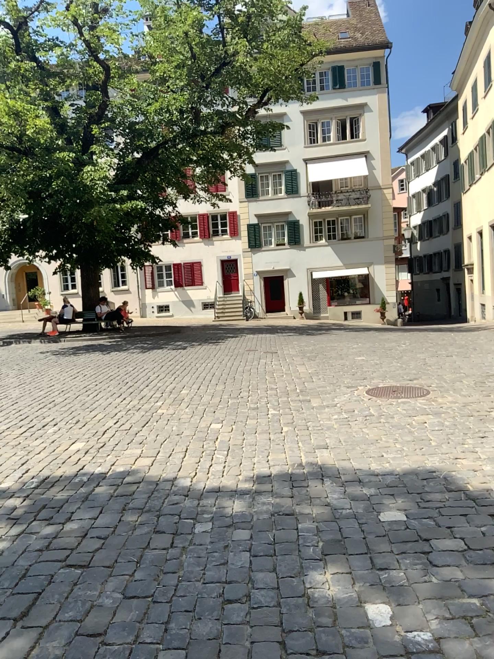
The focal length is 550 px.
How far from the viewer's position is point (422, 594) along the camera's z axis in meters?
2.62

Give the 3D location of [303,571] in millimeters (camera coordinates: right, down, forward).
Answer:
(289, 1267, 2865)

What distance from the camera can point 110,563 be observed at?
3.04m

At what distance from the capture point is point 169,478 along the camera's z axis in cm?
432

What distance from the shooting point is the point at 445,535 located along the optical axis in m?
3.15

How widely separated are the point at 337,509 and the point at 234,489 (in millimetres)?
813

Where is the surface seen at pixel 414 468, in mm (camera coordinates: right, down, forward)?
(1267, 1073, 4199)

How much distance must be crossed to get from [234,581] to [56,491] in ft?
6.47

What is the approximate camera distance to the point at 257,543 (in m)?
3.19

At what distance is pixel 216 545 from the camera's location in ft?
10.4

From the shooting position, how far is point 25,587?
112 inches

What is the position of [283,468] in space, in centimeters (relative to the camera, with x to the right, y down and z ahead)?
(28, 112, 439)

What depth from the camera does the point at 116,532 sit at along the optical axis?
3.42 meters

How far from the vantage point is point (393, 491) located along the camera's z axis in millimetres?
3820

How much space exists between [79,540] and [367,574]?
1721 millimetres
